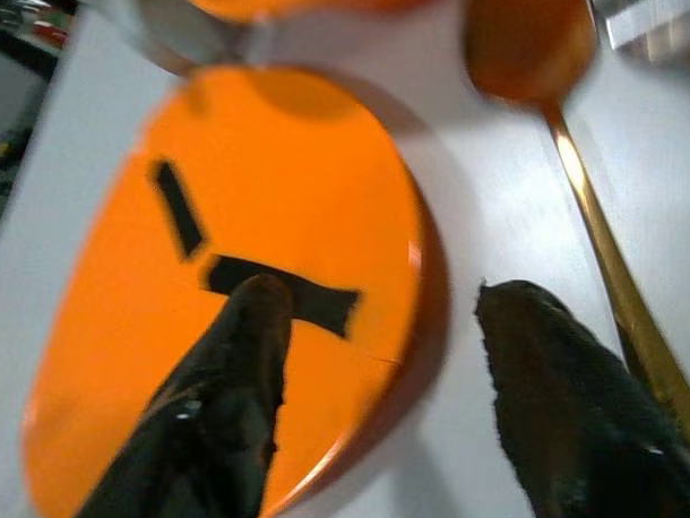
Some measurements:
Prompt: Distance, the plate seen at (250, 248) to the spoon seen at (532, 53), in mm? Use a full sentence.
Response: Measured point to point, the plate seen at (250, 248) and the spoon seen at (532, 53) are 135 mm apart.

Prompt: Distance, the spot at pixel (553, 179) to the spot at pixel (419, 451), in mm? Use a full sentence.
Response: Measured point to point, the spot at pixel (553, 179) and the spot at pixel (419, 451) are 95 mm apart.

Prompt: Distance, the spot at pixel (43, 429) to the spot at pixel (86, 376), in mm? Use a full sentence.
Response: Measured point to point, the spot at pixel (43, 429) and the spot at pixel (86, 376) are 34 mm apart.

